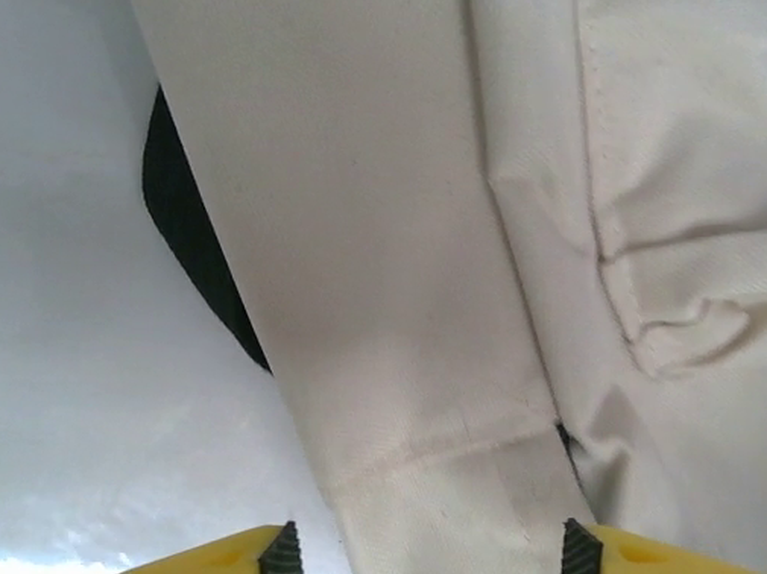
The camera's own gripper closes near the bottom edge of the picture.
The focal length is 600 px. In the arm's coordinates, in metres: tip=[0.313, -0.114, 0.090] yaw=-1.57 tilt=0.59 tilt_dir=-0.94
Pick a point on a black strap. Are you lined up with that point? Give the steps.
Black strap: at (187, 227)
Where the gripper would land: (349, 475)
Gap right in the picture: about -0.026 m
Gap up in the picture: about 0.053 m
Picture right, in the arm's axes = (cos(yaw), sin(yaw)) = (cos(-1.57), sin(-1.57)) = (0.001, -1.000)
Picture up, in the arm's axes = (-sin(yaw), cos(yaw)) = (1.000, 0.001)
Move = gap right * picture right + gap up * picture up = -0.026 * (0.001, -1.000) + 0.053 * (1.000, 0.001) = (0.053, 0.026) m
Target = tip + move = (0.313, -0.114) + (0.053, 0.026) = (0.366, -0.088) m
Distance to move = sqrt(0.053^2 + 0.026^2) = 0.059 m
Lined up (within 0.02 m)? 0.059 >= 0.02, so no
